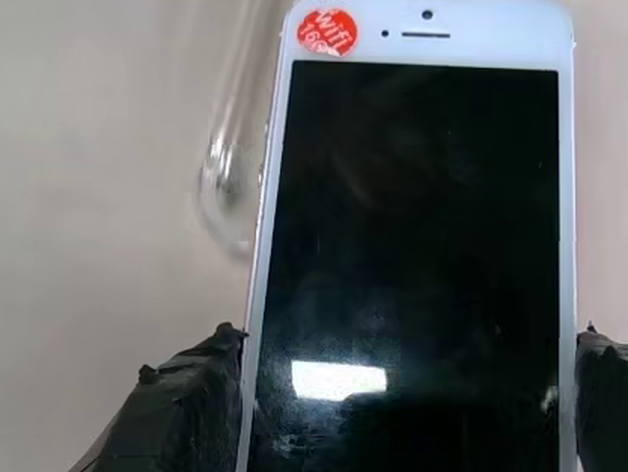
How far does the little red round sticker lie from the point of view of this shot? Tell me briefly. Answer: Roughly 10.6 cm from the viewpoint.
Before I do anything, I need to know how wide the little red round sticker is. Answer in a sentence. Answer: It's about 1.1 cm across.
